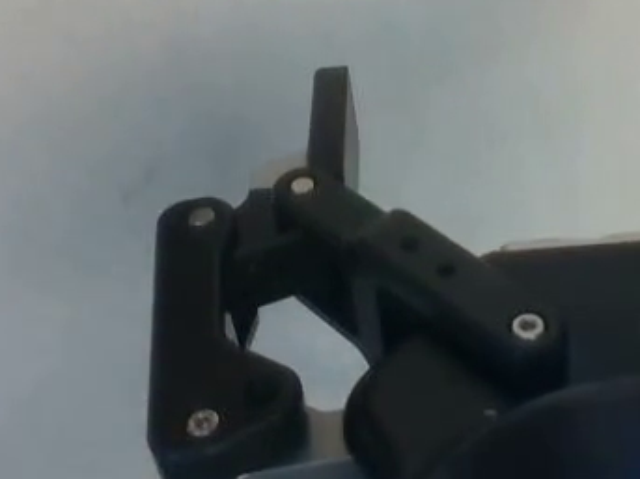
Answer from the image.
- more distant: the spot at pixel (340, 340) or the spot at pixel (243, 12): the spot at pixel (340, 340)
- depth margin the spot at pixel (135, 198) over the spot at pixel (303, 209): 7.4in
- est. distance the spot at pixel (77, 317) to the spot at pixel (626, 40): 8.0in
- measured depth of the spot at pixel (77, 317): 15.1in
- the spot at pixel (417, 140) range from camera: 14.6in
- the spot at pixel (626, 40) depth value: 14.3in
